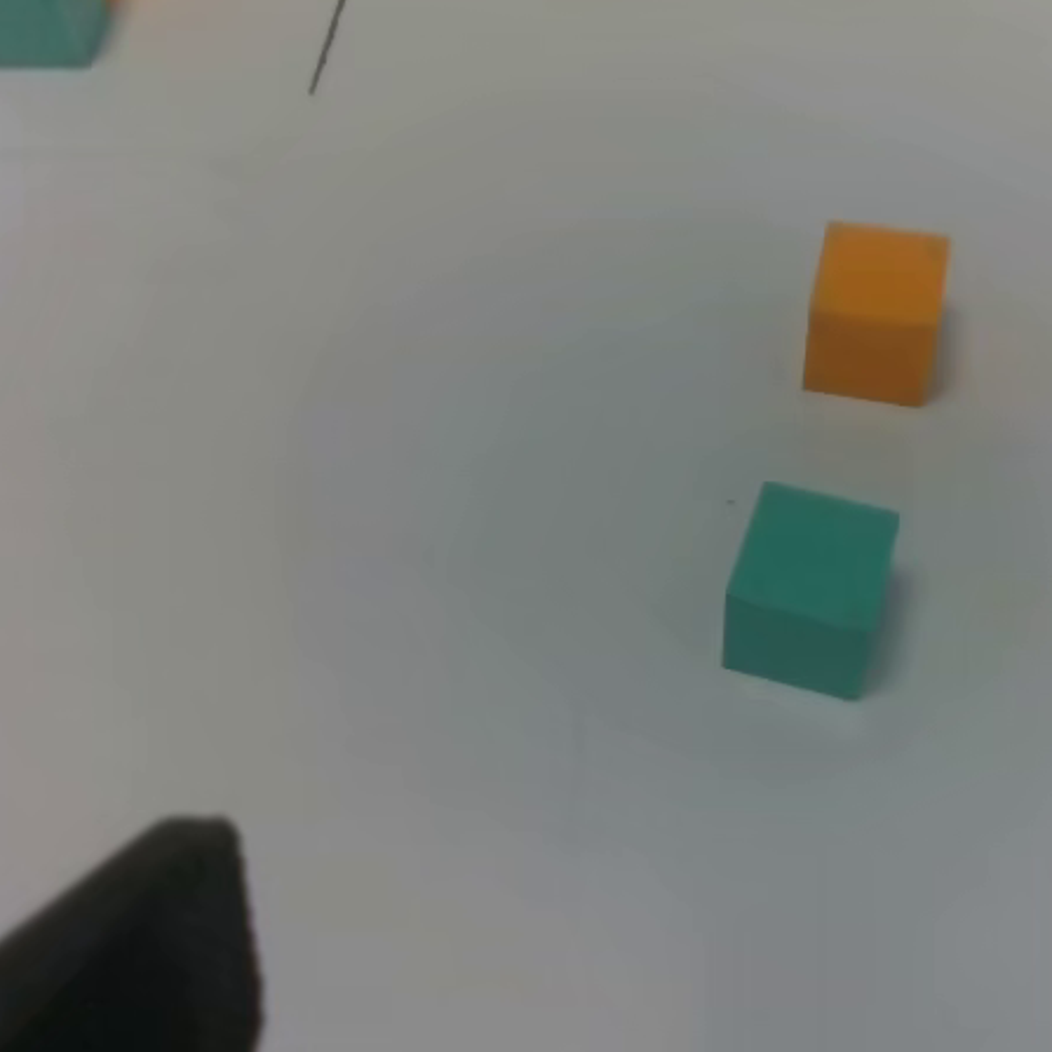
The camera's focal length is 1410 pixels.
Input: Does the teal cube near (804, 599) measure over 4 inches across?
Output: No
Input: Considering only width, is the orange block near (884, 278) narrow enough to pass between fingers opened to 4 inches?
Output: Yes
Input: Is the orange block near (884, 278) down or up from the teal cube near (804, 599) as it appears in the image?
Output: up
